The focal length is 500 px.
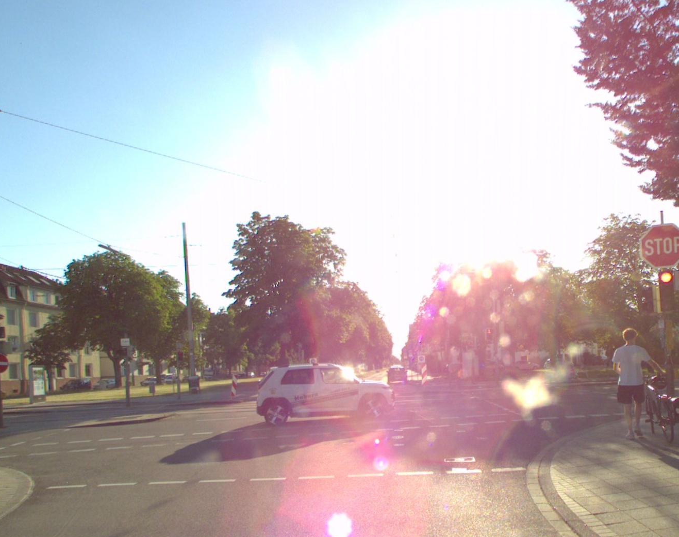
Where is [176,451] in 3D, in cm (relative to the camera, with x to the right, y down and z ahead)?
(-315, 353, 979)

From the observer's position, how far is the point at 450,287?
44.9 metres

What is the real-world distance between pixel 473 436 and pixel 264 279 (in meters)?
30.1

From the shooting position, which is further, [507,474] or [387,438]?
[387,438]

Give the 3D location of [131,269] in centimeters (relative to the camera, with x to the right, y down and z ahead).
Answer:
(-2304, 50, 6141)

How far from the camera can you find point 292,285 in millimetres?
38065

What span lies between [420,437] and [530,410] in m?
4.84

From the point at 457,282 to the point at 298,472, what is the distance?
39.5m

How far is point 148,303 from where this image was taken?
6058 centimetres

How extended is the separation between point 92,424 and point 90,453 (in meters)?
5.54

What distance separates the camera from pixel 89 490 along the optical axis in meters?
6.72

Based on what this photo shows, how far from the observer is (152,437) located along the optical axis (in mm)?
12278

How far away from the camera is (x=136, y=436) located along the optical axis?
1263 centimetres

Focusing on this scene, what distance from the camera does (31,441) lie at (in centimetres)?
1298

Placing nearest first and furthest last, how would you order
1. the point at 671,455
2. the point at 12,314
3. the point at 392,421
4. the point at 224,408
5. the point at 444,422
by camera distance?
1. the point at 671,455
2. the point at 444,422
3. the point at 392,421
4. the point at 224,408
5. the point at 12,314

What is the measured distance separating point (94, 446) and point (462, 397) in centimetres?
1260

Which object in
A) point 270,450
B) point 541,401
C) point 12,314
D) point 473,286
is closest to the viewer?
point 270,450

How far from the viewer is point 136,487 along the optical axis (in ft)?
21.7

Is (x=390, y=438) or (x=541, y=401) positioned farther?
(x=541, y=401)

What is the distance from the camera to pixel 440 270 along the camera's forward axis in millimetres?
44969

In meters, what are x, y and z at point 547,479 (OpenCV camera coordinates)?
(2.66, 2.62, 5.73)

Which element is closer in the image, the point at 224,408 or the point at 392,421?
the point at 392,421

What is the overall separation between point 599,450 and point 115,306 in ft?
205
